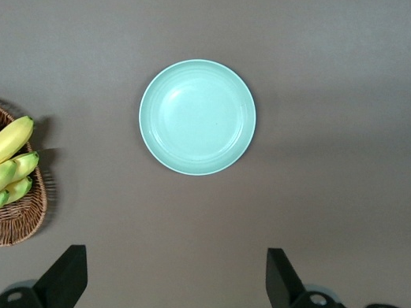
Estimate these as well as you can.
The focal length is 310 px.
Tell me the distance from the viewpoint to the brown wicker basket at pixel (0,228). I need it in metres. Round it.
It's 0.57 metres away.

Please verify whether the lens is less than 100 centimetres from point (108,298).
yes

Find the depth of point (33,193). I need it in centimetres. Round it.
56 centimetres from the camera.

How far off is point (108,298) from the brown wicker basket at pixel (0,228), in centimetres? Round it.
Straight line: 25 centimetres.

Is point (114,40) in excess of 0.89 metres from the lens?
no

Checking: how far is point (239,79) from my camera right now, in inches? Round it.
Around 20 inches.

